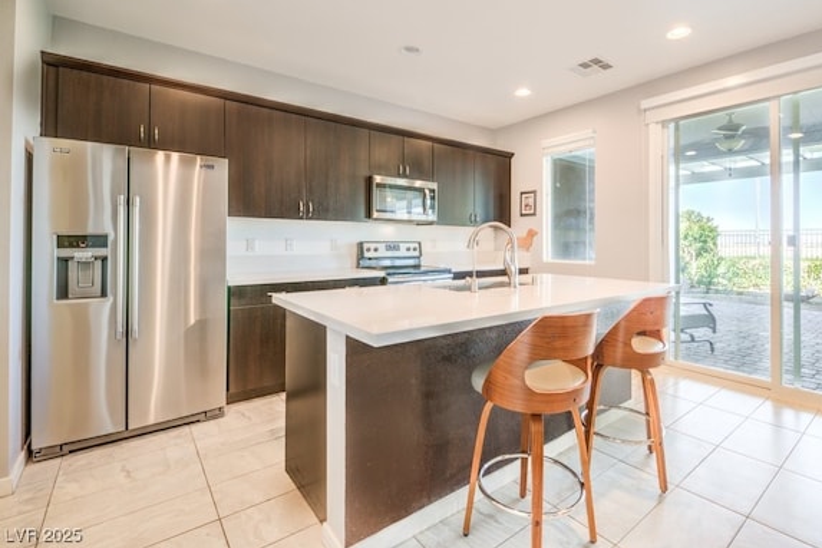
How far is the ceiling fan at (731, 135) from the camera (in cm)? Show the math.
Endpoints: (742, 123), (719, 149)
Physical size: about 29.5 cm
Apparent size = sqrt((742 - 719)^2 + (149 - 123)^2) = 35 px
Focal length: about 410 px
Distance = focal length * physical size / apparent size = 410 * 29.5 / 35 = 345.6 cm
